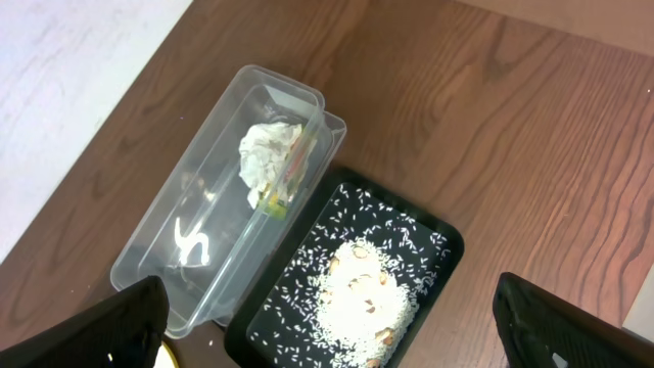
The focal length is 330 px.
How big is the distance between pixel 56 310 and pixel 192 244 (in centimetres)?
26.6

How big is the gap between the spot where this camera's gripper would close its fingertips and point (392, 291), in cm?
33.1

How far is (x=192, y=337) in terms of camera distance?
0.452m

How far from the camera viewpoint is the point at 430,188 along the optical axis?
0.425 m

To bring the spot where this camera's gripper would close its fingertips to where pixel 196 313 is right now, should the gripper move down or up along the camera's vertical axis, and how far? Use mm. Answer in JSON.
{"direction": "down", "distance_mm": 106}

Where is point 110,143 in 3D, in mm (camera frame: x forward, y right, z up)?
(596, -386, 70)

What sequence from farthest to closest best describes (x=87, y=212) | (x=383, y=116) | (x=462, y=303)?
1. (x=87, y=212)
2. (x=383, y=116)
3. (x=462, y=303)

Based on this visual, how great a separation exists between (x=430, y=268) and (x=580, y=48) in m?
0.346

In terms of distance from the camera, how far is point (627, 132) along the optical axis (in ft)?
1.262

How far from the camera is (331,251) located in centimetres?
43.3

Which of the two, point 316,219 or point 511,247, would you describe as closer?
point 511,247

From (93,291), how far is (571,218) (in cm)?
67.3

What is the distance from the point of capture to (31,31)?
0.473 metres

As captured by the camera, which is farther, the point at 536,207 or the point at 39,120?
the point at 39,120

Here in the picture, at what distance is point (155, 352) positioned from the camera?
91 millimetres

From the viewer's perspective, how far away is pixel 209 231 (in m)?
0.482

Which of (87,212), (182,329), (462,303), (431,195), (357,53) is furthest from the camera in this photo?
(87,212)

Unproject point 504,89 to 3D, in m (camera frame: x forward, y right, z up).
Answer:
(0.437, 0.239, 0.123)

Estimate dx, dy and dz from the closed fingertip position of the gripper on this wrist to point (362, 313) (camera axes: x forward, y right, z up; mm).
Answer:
(307, 47, -124)

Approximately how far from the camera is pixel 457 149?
431 mm

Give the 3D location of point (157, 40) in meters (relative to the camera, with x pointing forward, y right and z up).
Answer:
(0.628, -0.317, 0.271)

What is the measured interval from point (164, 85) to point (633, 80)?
700mm

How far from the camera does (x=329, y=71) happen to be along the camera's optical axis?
517 mm

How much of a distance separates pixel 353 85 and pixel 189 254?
34.6cm

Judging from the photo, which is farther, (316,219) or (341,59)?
(341,59)

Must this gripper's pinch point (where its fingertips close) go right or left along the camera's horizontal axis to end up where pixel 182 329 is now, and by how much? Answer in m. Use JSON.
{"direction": "left", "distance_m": 0.150}

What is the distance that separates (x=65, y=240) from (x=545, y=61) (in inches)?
30.95
